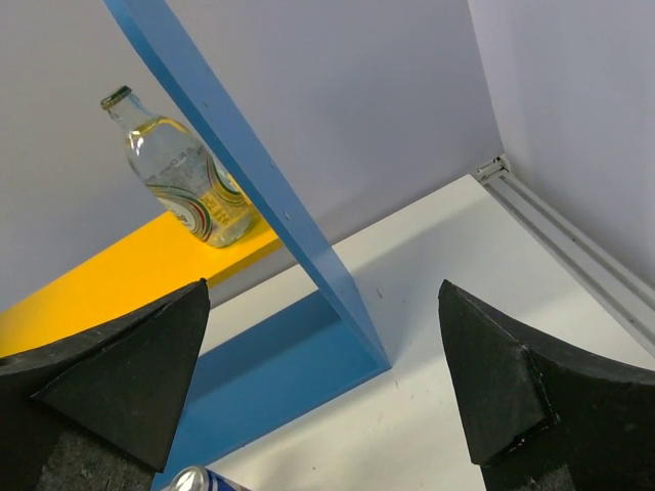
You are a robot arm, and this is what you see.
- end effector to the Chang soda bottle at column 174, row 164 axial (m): 0.197
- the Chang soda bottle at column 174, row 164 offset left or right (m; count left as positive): 0.138
